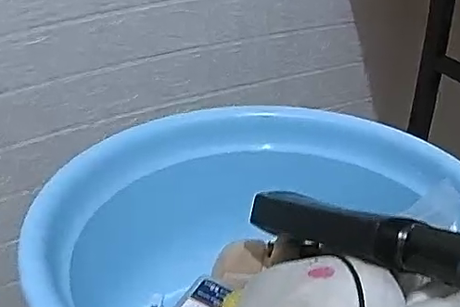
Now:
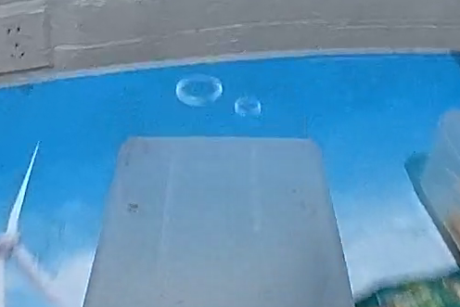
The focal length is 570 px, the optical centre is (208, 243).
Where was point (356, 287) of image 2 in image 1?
out of view
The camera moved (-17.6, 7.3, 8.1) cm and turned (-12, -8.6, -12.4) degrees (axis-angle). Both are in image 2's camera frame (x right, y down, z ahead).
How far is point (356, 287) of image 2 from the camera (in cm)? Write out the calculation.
In image 1: out of view, so can't triangulate
Depth ≈ 17.0 cm
